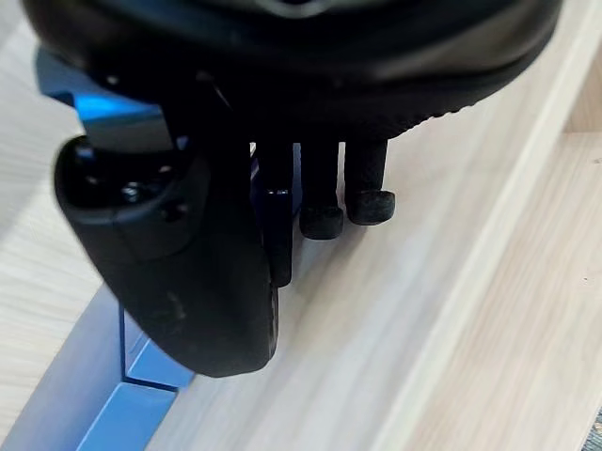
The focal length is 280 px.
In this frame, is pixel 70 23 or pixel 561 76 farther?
pixel 561 76

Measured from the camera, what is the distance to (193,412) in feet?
0.501

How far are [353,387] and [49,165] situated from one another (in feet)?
1.175

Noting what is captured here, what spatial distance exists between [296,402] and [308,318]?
33mm

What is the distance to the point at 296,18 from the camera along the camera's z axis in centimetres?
3.7

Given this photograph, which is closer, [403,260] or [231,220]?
[231,220]

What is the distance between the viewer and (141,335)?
0.540 ft

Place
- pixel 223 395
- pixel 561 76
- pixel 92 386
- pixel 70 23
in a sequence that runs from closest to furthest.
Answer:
pixel 70 23, pixel 561 76, pixel 223 395, pixel 92 386

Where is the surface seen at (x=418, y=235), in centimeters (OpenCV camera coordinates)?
(4.3, 0.3, 10.8)

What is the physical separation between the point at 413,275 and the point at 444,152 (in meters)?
0.054

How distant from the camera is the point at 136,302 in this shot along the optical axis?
0.061 m

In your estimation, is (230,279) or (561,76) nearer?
(230,279)

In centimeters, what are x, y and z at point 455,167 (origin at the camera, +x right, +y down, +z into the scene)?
(5.8, -2.4, 11.0)

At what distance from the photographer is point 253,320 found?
76mm

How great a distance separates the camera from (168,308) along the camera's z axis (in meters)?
0.063

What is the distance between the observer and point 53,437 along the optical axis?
0.615 feet

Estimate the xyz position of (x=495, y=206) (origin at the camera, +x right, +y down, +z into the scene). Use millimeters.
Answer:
(63, -7, 95)

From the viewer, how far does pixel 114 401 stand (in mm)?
153

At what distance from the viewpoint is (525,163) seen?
0.096 metres

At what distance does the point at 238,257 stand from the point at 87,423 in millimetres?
176

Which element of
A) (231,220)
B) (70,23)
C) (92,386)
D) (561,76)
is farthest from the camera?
(92,386)

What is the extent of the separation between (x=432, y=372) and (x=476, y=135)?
0.089m

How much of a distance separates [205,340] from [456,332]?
0.078m
